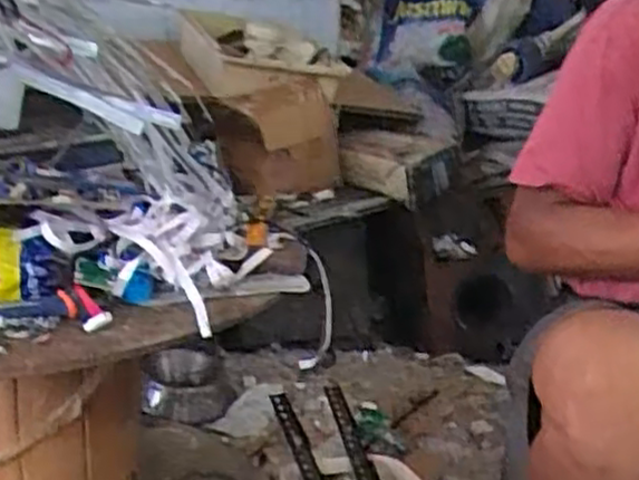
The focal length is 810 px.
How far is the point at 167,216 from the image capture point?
0.864 metres

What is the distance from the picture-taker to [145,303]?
874 millimetres

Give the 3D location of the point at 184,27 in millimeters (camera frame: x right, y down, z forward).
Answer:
(-287, -451, 1710)

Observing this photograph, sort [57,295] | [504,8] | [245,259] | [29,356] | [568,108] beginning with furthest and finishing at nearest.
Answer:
1. [504,8]
2. [568,108]
3. [245,259]
4. [57,295]
5. [29,356]

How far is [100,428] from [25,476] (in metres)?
0.110

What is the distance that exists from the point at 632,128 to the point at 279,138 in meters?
0.823

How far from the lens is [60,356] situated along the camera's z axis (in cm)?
75.5

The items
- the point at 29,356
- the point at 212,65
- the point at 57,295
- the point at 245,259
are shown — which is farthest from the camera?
the point at 212,65

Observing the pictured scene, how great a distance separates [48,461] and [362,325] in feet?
3.446

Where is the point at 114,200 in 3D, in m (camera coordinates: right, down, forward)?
(-0.225, -0.043, 0.879)

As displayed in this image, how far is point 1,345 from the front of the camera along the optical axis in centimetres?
75.7

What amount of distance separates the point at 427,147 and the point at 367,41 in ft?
1.736

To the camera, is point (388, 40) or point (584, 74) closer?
point (584, 74)

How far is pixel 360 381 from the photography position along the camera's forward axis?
1673 millimetres

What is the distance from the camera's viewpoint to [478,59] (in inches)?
85.46

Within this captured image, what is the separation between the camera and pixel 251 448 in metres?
1.444

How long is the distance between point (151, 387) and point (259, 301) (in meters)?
0.721

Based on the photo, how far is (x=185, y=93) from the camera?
4.577 ft

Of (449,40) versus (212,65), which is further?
(449,40)

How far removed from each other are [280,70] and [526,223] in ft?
2.652

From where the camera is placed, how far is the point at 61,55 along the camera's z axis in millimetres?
1048

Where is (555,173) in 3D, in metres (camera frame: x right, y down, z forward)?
(0.308, -0.087, 1.073)

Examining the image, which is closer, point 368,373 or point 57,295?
point 57,295
